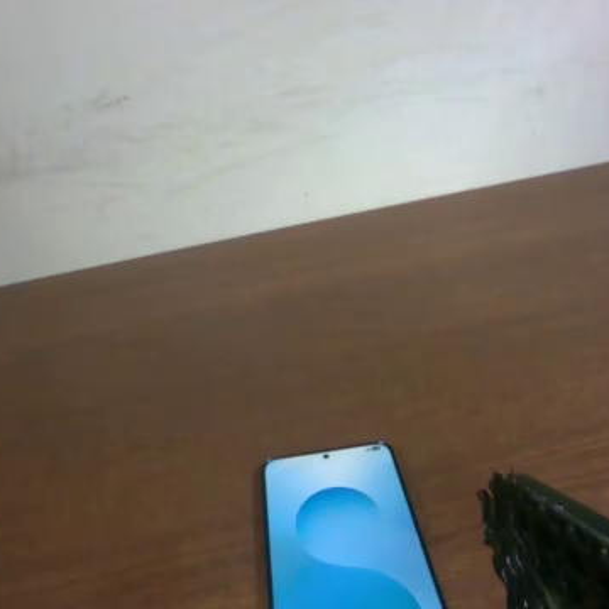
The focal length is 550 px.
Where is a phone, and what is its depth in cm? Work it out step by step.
Pixel: (349, 557)
Endpoints: (267, 533), (417, 524)
Size in pixels = sqrt((417 - 267)^2 + (533 - 524)^2) = 150 px
Physical size ≈ 7.7 cm
Depth = focal length * physical size / size in pixels = 550 * 7.7 / 150 = 28.2 cm
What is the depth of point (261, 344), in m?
0.44
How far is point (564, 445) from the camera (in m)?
0.30
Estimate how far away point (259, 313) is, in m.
0.48
